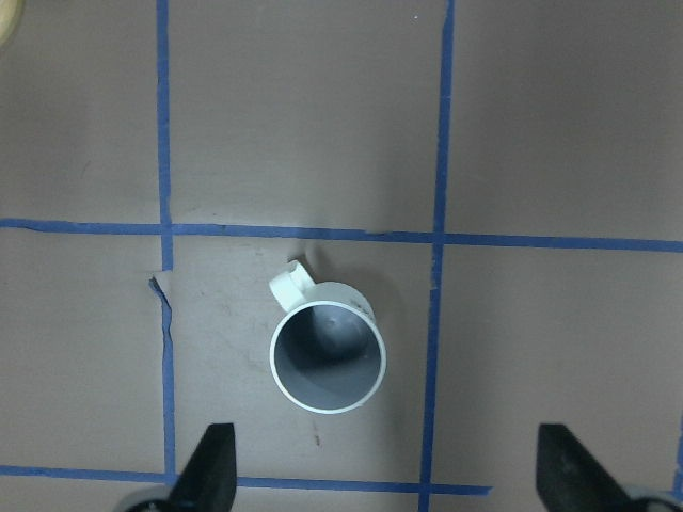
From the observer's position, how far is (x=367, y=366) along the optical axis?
394 mm

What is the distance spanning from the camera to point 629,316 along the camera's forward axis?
42.1 centimetres

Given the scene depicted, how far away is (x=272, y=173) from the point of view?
401mm

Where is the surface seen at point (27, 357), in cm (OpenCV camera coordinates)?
(-27.5, 8.9, 42.5)

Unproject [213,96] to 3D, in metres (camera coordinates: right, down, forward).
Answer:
(-0.105, -0.126, 0.391)

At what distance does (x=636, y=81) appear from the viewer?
391 millimetres

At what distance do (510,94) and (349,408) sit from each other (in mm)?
273

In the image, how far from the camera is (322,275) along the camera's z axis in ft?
1.359

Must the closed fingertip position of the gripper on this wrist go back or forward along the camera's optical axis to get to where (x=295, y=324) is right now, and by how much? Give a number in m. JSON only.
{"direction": "forward", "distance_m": 0.258}

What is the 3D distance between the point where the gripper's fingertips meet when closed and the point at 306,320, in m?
0.262

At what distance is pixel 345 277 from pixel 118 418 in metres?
0.236

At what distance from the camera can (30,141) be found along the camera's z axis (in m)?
0.396

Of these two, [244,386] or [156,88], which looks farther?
[244,386]

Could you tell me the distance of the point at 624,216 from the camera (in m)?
0.407

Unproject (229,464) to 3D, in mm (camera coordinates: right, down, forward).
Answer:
(-33, 59, 139)

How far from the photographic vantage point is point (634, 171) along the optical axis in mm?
402

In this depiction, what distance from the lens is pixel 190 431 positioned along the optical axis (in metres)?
0.436

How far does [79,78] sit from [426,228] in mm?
302

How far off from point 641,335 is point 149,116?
17.69 inches

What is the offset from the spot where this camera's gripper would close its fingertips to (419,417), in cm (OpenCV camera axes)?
(5.3, 8.5, 27.4)

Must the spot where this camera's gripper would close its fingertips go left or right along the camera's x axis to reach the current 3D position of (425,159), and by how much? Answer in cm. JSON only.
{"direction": "right", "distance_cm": 5.2}

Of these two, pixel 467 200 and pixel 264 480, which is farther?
pixel 264 480

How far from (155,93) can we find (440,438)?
377 millimetres

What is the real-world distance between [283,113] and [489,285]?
22.1 cm
